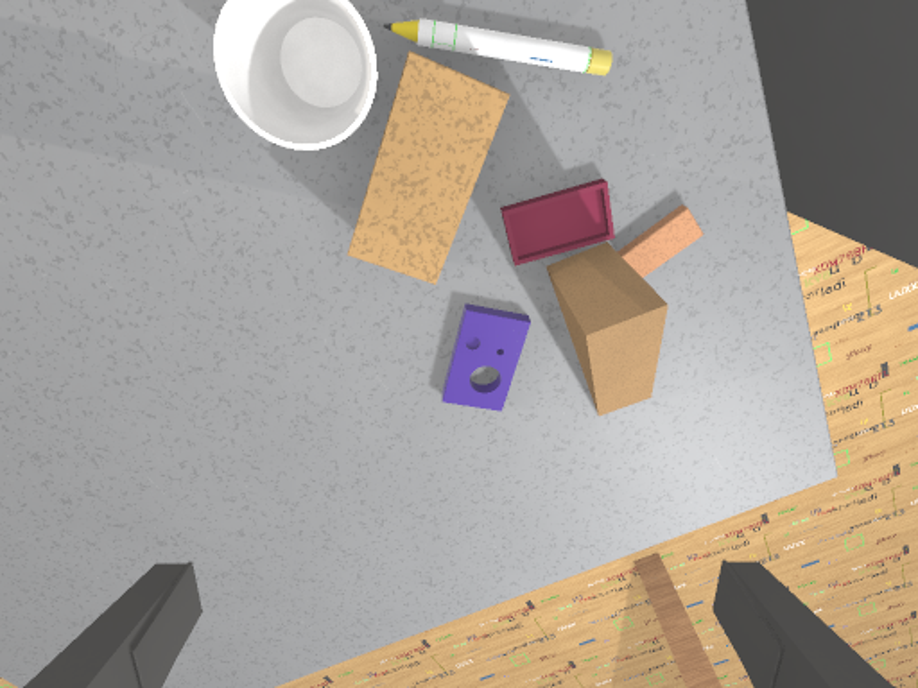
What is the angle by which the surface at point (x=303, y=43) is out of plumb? 90 deg
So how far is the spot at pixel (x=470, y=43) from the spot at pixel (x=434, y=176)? 0.084 metres
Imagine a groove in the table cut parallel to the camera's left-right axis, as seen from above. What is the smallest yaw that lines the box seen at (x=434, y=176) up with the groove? 69 deg
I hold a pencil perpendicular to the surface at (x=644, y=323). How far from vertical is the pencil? 36 deg
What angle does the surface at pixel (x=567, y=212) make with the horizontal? 0 deg
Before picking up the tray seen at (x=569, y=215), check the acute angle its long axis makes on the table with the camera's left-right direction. 15 deg
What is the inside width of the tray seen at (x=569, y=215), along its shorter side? 0.035 metres
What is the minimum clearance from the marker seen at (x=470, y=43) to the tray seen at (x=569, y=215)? 0.066 metres
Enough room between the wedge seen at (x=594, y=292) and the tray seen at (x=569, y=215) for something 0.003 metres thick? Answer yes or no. Yes
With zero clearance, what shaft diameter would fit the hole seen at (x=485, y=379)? 0.026 metres
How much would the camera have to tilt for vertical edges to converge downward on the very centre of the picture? 29 deg
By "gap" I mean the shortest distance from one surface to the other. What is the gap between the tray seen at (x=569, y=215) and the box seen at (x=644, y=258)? 0.016 metres
